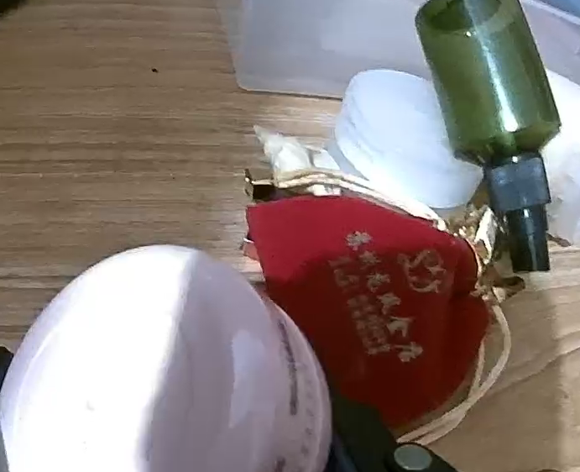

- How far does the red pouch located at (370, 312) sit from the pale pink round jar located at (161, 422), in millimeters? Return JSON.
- {"estimate_mm": 76}
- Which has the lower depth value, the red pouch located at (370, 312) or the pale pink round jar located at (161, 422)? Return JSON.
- {"estimate": "pale pink round jar"}
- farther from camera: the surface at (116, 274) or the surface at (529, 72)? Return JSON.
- {"estimate": "surface at (529, 72)"}
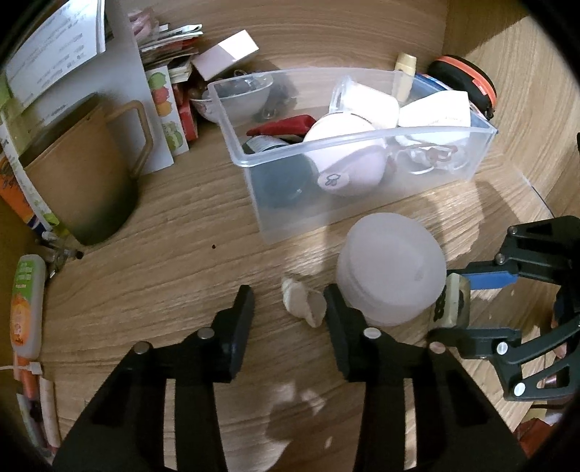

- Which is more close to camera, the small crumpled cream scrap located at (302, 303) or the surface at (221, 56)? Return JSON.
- {"estimate": "small crumpled cream scrap located at (302, 303)"}
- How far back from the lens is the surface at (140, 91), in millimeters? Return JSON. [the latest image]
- {"estimate_mm": 133}
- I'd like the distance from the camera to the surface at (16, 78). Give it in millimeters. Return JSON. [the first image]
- {"estimate_mm": 191}
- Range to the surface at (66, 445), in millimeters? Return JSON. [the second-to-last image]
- {"estimate_mm": 73}
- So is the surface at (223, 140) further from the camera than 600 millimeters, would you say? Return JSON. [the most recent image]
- {"estimate": false}
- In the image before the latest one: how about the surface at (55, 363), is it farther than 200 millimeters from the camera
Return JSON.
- {"estimate": false}
